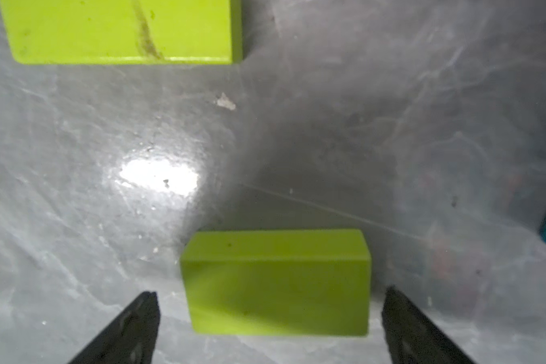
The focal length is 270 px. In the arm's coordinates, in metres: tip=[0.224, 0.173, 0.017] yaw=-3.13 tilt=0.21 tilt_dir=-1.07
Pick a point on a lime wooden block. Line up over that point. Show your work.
Lime wooden block: pixel (267, 281)
Spot straight below the gripper: (259, 308)
Offset right in the picture ≈ 0.002 m
Offset up in the picture ≈ 0.016 m
Picture right, in the arm's axes = (cos(yaw), sin(yaw)) = (cos(-3.13), sin(-3.13)) = (-1.000, -0.012)
Picture up, in the arm's axes = (-sin(yaw), cos(yaw)) = (0.012, -1.000)
Move = offset right * picture right + offset up * picture up = 0.002 * (-1.000, -0.012) + 0.016 * (0.012, -1.000) = (-0.002, -0.016) m
Target = tip + move = (0.224, 0.173) + (-0.002, -0.016) = (0.222, 0.157) m
Distance to move = sqrt((-0.002)^2 + (-0.016)^2) = 0.016 m
Already lined up (within 0.02 m)? 0.016 < 0.02, so yes
